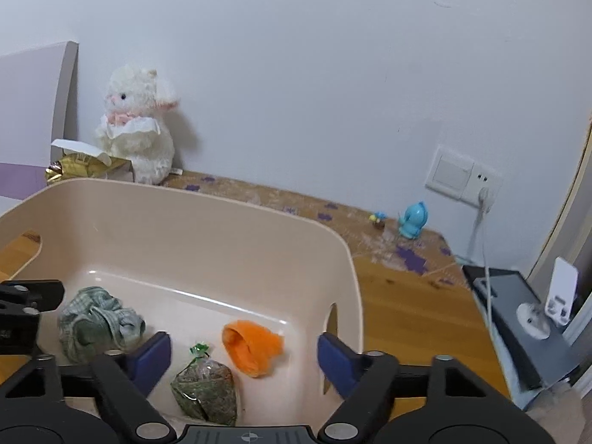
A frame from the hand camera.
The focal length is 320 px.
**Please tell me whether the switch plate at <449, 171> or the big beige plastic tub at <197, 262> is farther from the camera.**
switch plate

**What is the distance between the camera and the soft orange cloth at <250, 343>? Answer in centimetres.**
25.2

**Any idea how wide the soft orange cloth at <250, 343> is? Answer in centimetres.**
4.6

